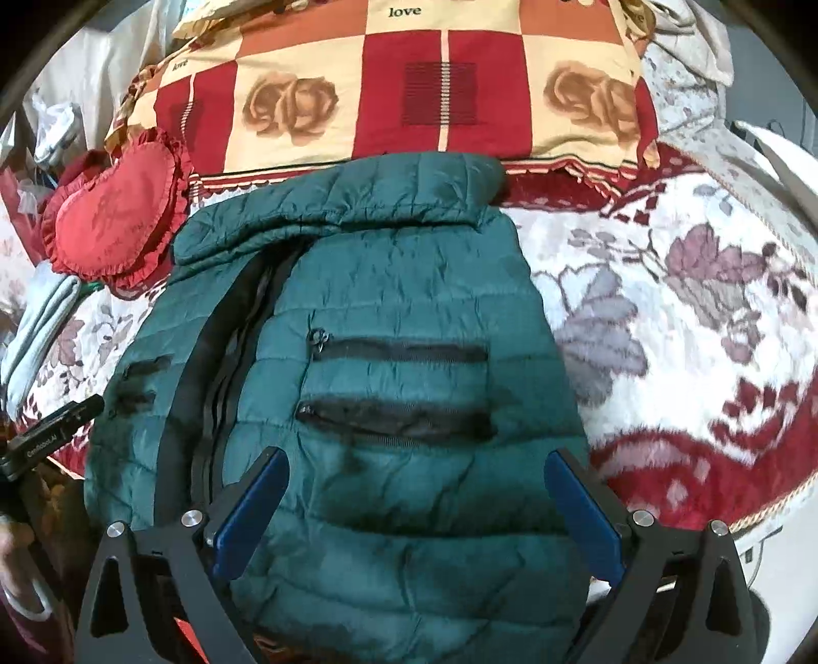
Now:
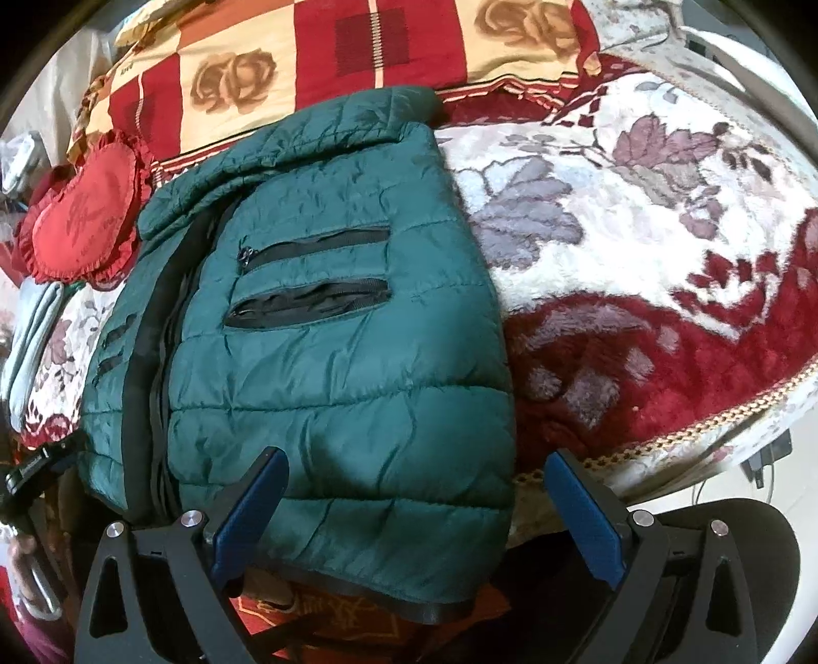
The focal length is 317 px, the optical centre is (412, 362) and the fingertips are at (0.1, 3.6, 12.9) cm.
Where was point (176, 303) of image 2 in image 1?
[224, 365]
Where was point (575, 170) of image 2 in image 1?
[639, 286]
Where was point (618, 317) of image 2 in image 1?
[668, 453]
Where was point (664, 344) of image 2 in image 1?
[698, 475]
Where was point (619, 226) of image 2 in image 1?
[675, 355]
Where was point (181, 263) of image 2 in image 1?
[229, 318]
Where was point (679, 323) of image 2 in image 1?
[711, 454]
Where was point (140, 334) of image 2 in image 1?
[180, 393]
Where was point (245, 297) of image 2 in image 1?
[322, 393]
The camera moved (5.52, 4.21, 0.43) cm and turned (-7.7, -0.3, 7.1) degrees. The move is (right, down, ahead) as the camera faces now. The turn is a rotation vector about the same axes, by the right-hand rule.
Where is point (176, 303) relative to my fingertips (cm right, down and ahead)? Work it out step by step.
In image 1: (224, 365)
Lens distortion: too large to triangulate
Estimated depth ≈ 20.7 cm
Right of the camera ≈ -19.7 cm
Down from the camera ≈ -4.9 cm
From the fingertips = (right, down, depth) − fingertips = (-19.7, -4.9, 20.7) − (0.1, 3.6, 12.9) = (-19.8, -8.5, 7.8) cm
Between the fingers? no
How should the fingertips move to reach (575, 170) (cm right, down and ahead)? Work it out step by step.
In image 1: (639, 286)
Lens distortion: too large to triangulate
Estimated depth ≈ 21.2 cm
Right of the camera ≈ 14.3 cm
Down from the camera ≈ -16.8 cm
From the fingertips = (right, down, depth) − fingertips = (14.3, -16.8, 21.2) − (0.1, 3.6, 12.9) = (14.2, -20.4, 8.3) cm
Between the fingers? no
